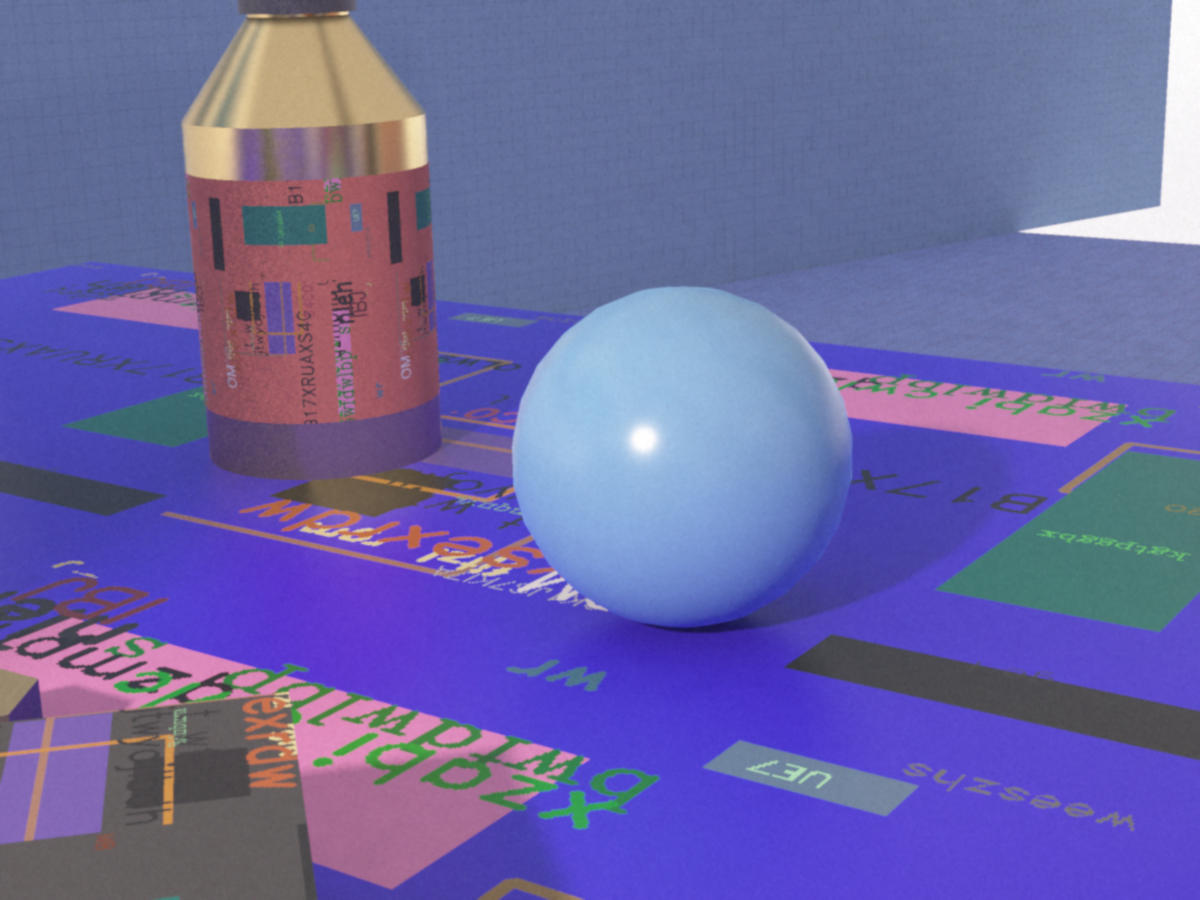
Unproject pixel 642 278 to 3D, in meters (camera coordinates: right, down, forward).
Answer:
(0.096, -0.389, 4.101)

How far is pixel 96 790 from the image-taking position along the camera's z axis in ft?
0.732

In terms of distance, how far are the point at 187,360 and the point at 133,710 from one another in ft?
1.223

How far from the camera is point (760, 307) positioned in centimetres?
34.7

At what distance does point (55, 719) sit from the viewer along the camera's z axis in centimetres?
24.4

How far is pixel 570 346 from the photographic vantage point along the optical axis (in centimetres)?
34.1

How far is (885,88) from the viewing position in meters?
4.474

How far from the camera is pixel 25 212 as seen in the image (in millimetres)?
3181

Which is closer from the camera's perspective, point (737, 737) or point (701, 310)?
point (737, 737)

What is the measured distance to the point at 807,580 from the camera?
15.09 inches

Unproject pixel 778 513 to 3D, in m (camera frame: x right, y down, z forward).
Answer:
(0.032, 0.012, 0.328)

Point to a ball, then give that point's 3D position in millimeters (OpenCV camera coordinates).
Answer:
(682,456), at (15, 1, 322)

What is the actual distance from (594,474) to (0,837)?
140mm

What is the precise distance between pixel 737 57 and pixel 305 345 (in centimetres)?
381.6

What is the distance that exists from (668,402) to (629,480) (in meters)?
0.016

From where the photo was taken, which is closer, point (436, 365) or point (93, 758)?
point (93, 758)

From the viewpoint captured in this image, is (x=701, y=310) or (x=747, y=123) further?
(x=747, y=123)

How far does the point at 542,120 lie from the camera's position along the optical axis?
3841 mm
